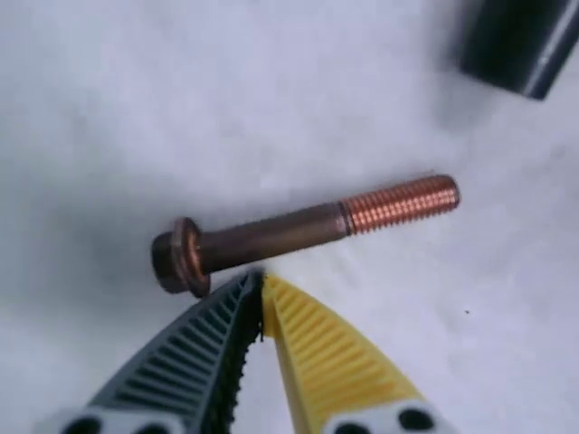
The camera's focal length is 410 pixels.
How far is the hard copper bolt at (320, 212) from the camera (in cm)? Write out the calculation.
Actual span ≈ 7.3 cm
Edges: (154, 270), (423, 177)
Span in the image = √((423 − 154)² + (270 − 177)²) = 285 px
Distance = focal length × actual span / span in the image = 410 × 7.3 / 285 = 10.5 cm
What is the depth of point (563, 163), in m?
0.102
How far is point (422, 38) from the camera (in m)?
0.086
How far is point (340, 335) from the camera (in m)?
0.100
